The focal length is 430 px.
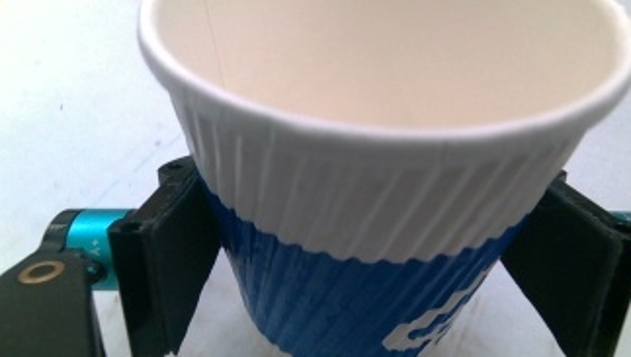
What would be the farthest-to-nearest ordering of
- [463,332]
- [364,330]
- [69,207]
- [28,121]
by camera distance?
[28,121]
[69,207]
[463,332]
[364,330]

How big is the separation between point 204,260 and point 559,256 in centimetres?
7.1

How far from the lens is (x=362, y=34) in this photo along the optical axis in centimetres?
9.2

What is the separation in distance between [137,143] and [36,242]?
5.6 cm

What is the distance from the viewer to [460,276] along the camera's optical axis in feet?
0.21

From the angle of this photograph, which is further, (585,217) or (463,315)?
(463,315)

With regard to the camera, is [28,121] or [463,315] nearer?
[463,315]

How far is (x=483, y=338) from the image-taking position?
124mm

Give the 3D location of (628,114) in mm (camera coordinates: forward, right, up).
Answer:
(190, 142, 29)

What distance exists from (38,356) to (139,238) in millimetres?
24

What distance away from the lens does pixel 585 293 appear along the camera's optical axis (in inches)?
2.86

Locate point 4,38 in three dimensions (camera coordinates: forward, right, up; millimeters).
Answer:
(248, -183, 83)

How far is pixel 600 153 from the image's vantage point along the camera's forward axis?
174 millimetres

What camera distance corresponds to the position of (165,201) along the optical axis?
3.12 inches

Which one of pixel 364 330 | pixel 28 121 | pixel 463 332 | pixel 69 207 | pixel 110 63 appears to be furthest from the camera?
pixel 110 63

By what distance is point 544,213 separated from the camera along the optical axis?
8.2 centimetres

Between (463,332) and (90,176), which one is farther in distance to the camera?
(90,176)

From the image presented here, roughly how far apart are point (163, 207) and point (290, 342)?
3.6 cm

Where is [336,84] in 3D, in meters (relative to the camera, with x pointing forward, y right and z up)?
(0.097, 0.005, 0.021)

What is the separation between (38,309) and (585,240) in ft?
0.28

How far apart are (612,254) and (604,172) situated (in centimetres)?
12.0

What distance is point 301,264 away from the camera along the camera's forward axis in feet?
0.21

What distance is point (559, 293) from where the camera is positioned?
0.08 meters
